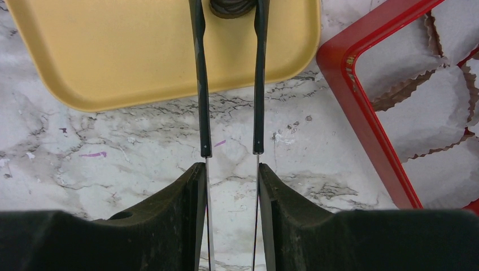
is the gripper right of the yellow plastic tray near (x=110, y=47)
yes

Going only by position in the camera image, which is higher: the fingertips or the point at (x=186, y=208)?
The fingertips are higher in the camera image.

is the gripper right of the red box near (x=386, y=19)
no

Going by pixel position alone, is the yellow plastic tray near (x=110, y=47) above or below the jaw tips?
The yellow plastic tray near (x=110, y=47) appears above the jaw tips in the photo.

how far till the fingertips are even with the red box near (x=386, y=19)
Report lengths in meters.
0.070 meters from the fingertips.

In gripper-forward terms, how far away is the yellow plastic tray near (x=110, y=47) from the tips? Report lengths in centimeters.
9.9 centimeters forward.

